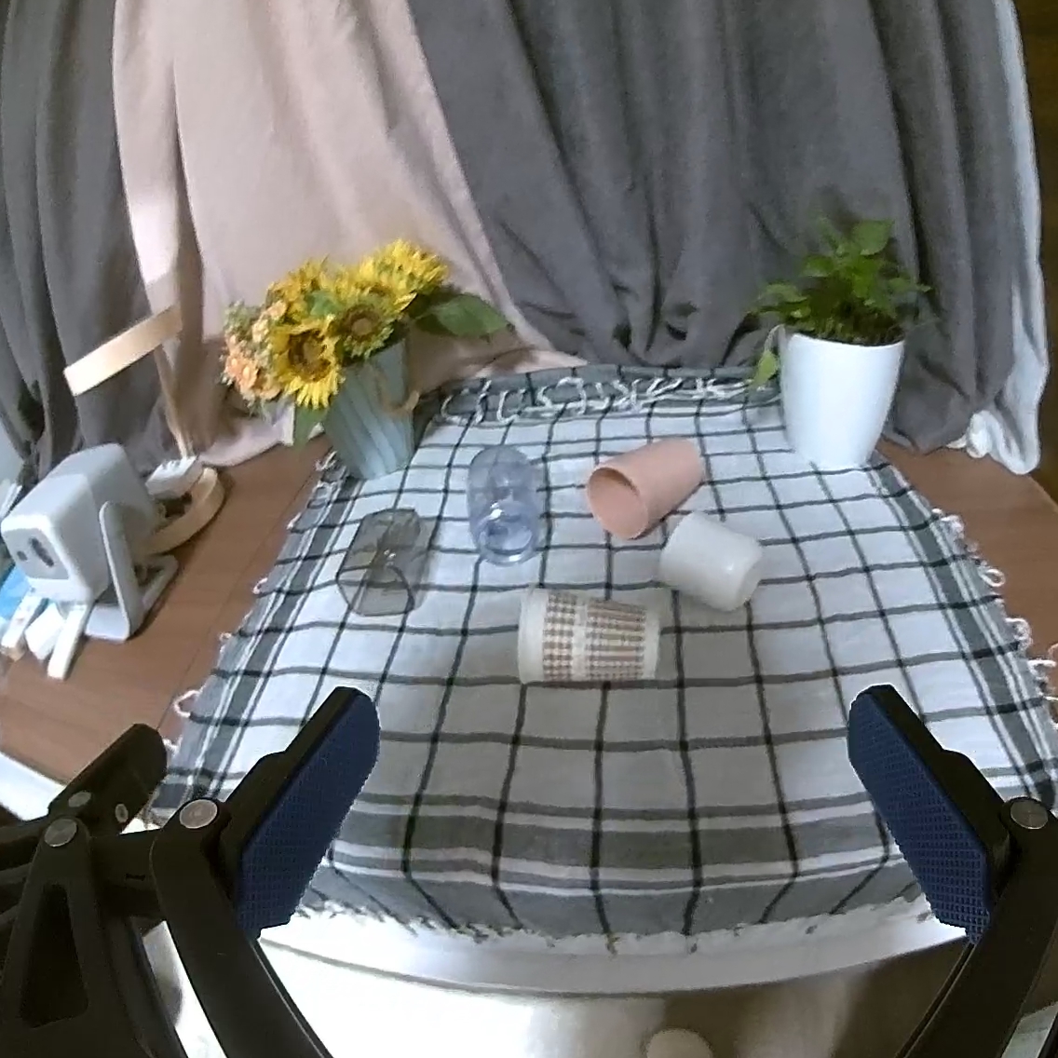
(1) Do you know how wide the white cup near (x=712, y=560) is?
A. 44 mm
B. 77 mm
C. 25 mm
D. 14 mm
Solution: B
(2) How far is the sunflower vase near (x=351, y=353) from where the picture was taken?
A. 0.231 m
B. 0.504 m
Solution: B
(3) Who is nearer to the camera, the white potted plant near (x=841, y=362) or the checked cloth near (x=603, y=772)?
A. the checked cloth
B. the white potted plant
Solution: A
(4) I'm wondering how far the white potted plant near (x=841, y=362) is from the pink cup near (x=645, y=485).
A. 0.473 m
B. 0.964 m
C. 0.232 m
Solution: C
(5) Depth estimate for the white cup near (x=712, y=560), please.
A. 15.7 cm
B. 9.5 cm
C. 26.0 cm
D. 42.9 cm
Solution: D
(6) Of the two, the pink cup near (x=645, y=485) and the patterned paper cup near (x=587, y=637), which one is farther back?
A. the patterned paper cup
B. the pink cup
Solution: B
